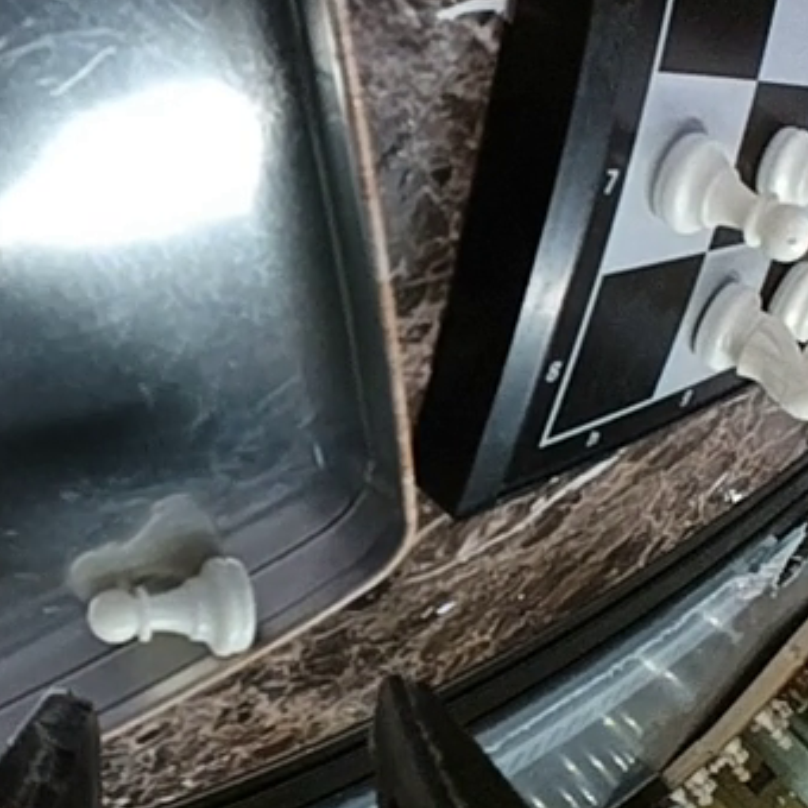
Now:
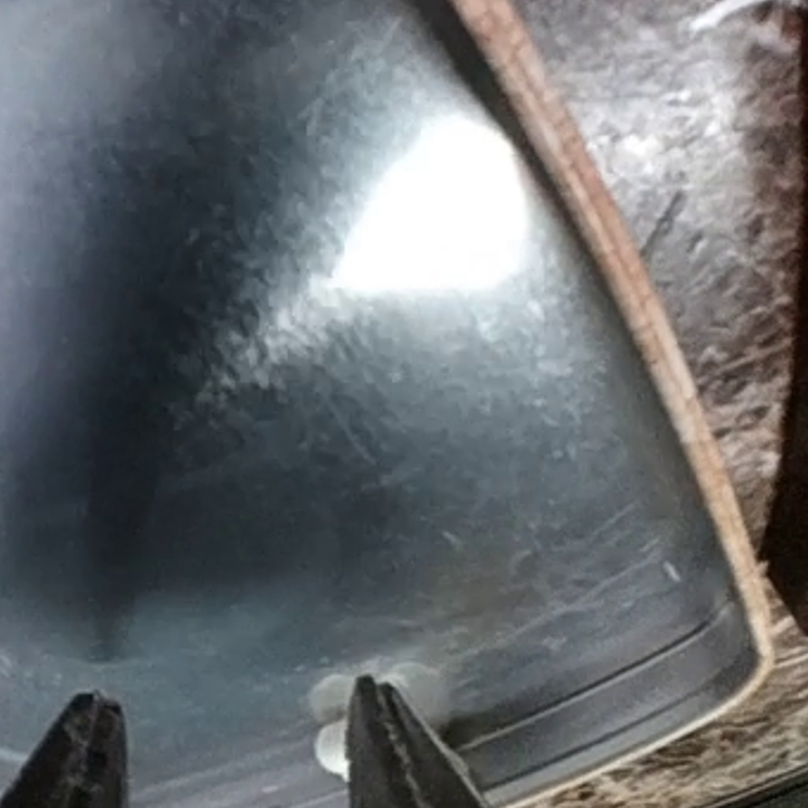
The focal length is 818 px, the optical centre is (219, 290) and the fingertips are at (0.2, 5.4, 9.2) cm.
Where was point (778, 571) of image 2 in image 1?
[427, 471]
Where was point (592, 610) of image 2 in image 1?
[253, 487]
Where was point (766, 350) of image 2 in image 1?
[437, 275]
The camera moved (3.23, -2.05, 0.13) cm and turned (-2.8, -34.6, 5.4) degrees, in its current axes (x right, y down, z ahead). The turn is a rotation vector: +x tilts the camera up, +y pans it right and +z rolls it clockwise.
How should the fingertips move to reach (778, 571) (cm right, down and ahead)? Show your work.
Same point in image 1: (427, 471)
Lens distortion: too large to triangulate
Depth by eye ≈ 9.0 cm
Right of the camera ≈ 7.8 cm
Down from the camera ≈ 3.9 cm
From the fingertips = (right, down, depth) - fingertips = (7.8, 3.9, 9.0) - (0.2, 5.4, 9.2) = (7.6, -1.5, -0.2) cm
Between the fingers? no
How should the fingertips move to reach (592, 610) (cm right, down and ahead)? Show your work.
Same point in image 1: (253, 487)
Lens distortion: too large to triangulate
Depth by eye ≈ 9.8 cm
Right of the camera ≈ 5.1 cm
Down from the camera ≈ 4.4 cm
From the fingertips = (right, down, depth) - fingertips = (5.1, 4.4, 9.8) - (0.2, 5.4, 9.2) = (4.9, -1.0, 0.6) cm
Between the fingers? maybe
